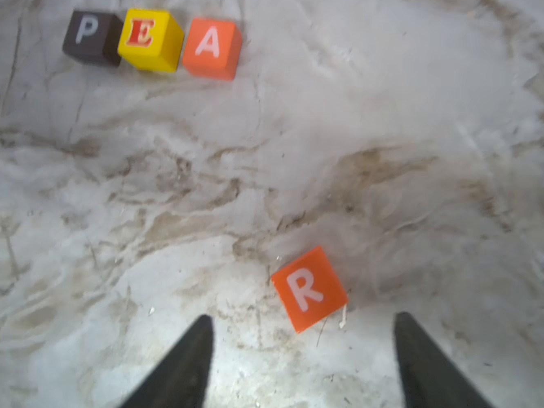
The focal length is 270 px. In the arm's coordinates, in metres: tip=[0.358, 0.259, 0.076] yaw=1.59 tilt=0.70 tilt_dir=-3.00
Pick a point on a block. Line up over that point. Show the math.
Block: at (308, 287)
Where the gripper would land: (315, 302)
Gap right in the image ≈ -0.003 m
Gap up in the image ≈ 0.007 m
Image right, in the arm's axes = (cos(yaw), sin(yaw)) = (cos(1.59), sin(1.59)) = (-0.019, 1.000)
Image up, in the arm's axes = (-sin(yaw), cos(yaw)) = (-1.000, -0.019)
Move = gap right × image right + gap up × image up = -0.003 × (-0.019, 1.000) + 0.007 × (-1.000, -0.019) = (-0.007, -0.003) m
Target = tip + move = (0.358, 0.259) + (-0.007, -0.003) = (0.351, 0.256) m
Length of the move = √((-0.007)² + (-0.003)²) = 0.008 m
Lined up to begin with (within 0.02 m)? 0.008 < 0.02, so yes
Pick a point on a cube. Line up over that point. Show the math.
Cube: at (211, 57)
Where the gripper would land: (315, 302)
Gap right in the image ≈ -0.064 m
Gap up in the image ≈ 0.130 m
Image right, in the arm's axes = (cos(yaw), sin(yaw)) = (cos(1.59), sin(1.59)) = (-0.019, 1.000)
Image up, in the arm's axes = (-sin(yaw), cos(yaw)) = (-1.000, -0.019)
Move = gap right × image right + gap up × image up = -0.064 × (-0.019, 1.000) + 0.130 × (-1.000, -0.019) = (-0.129, -0.066) m
Target = tip + move = (0.358, 0.259) + (-0.129, -0.066) = (0.229, 0.193) m
Length of the move = √((-0.129)² + (-0.066)²) = 0.145 m
Lined up to begin with (within 0.02 m)? 0.145 ≥ 0.02, so no
